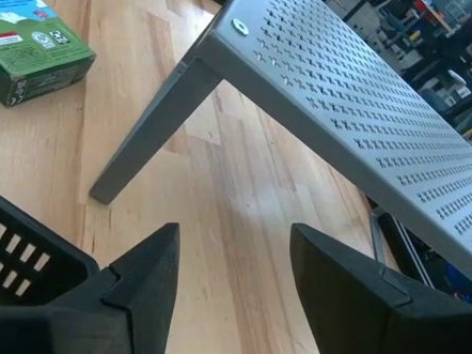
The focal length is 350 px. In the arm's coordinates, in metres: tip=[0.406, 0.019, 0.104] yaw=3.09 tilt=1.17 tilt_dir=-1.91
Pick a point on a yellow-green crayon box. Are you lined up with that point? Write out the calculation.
Yellow-green crayon box: pixel (27, 57)
Where the gripper would land if lowered straight down: (103, 332)
Gap right in the picture ≈ -0.093 m
Gap up in the picture ≈ 0.141 m
Picture right, in the arm's axes = (cos(yaw), sin(yaw)) = (cos(3.09), sin(3.09)) = (-0.999, 0.052)
Picture up, in the arm's axes = (-sin(yaw), cos(yaw)) = (-0.052, -0.999)
Move = gap right × picture right + gap up × picture up = -0.093 × (-0.999, 0.052) + 0.141 × (-0.052, -0.999) = (0.086, -0.146) m
Goal = tip + move = (0.406, 0.019) + (0.086, -0.146) = (0.492, -0.127) m
Length of the move = √(0.086² + (-0.146)²) = 0.169 m
Lined up (within 0.02 m)? 0.169 ≥ 0.02, so no
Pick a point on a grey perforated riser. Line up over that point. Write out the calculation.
Grey perforated riser: pixel (308, 71)
Where the gripper would land if lowered straight down: (103, 332)
Gap right in the picture ≈ 0.037 m
Gap up in the picture ≈ 0.103 m
Picture right, in the arm's axes = (cos(yaw), sin(yaw)) = (cos(3.09), sin(3.09)) = (-0.999, 0.052)
Picture up, in the arm's axes = (-sin(yaw), cos(yaw)) = (-0.052, -0.999)
Move = gap right × picture right + gap up × picture up = 0.037 × (-0.999, 0.052) + 0.103 × (-0.052, -0.999) = (-0.042, -0.101) m
Goal = tip + move = (0.406, 0.019) + (-0.042, -0.101) = (0.364, -0.082) m
Length of the move = √((-0.042)² + (-0.101)²) = 0.109 m
Lined up to begin with (within 0.02 m)? 0.109 ≥ 0.02, so no
